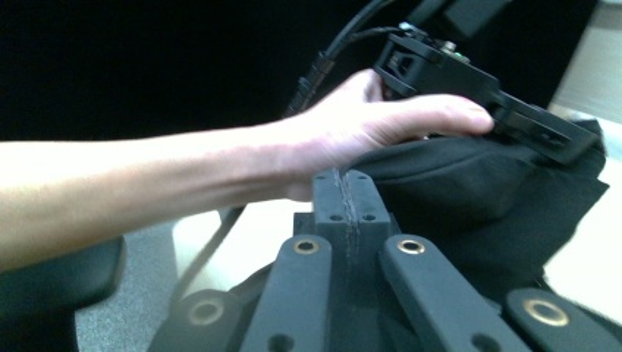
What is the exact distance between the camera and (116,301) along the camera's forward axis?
1.130 metres

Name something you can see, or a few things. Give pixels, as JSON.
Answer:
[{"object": "black cloth", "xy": [470, 182]}]

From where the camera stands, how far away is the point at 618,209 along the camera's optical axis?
14.92 inches

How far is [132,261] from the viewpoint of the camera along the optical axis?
1.277m

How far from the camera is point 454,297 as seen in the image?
0.055m

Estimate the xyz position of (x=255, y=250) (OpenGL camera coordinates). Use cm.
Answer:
(-6.4, -8.8, -37.7)

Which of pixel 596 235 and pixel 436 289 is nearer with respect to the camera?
pixel 436 289

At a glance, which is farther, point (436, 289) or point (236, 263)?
point (236, 263)

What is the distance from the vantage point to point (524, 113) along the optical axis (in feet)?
0.561

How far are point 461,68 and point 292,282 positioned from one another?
15.9 centimetres

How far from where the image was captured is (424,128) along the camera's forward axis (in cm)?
17.5

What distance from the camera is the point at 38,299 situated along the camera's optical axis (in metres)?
0.241

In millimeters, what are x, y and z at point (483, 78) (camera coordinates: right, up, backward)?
(92, 52, -168)

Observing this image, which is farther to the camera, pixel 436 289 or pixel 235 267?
pixel 235 267

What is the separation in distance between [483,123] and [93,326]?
1314 millimetres

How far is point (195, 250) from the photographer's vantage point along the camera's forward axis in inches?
14.97

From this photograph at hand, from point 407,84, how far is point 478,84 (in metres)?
0.038
